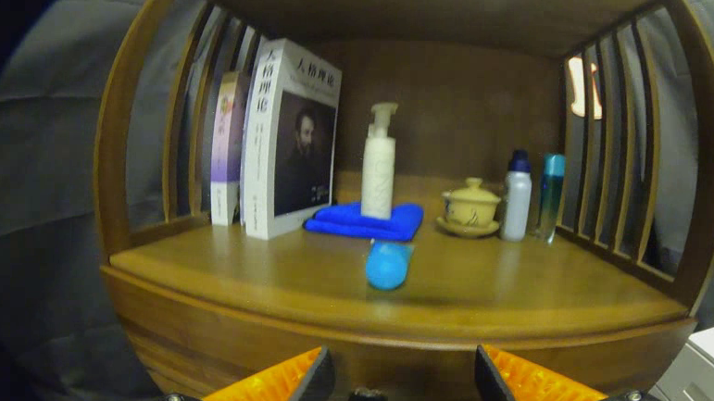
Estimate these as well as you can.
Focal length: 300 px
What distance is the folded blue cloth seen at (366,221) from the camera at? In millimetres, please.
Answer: 362 mm from the camera.
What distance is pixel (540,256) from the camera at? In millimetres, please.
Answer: 291 mm from the camera.
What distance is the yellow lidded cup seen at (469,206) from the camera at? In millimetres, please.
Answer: 359 mm from the camera.
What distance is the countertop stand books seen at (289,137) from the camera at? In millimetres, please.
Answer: 351 mm from the camera.
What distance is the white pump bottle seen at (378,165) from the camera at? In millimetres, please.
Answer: 396 mm from the camera.
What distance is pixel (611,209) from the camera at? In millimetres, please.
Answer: 287 mm from the camera.
